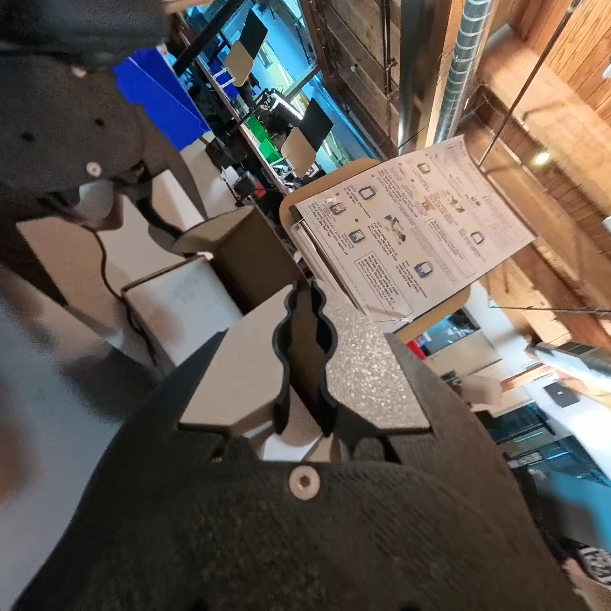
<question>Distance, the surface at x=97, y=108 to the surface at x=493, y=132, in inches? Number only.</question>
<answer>207.6</answer>
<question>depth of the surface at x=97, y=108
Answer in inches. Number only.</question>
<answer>4.9</answer>
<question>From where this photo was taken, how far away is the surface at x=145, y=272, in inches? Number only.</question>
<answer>11.3</answer>
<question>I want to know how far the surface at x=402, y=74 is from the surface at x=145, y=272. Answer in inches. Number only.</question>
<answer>153.5</answer>
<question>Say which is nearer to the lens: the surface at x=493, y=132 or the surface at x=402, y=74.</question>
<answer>surface at x=402, y=74</answer>
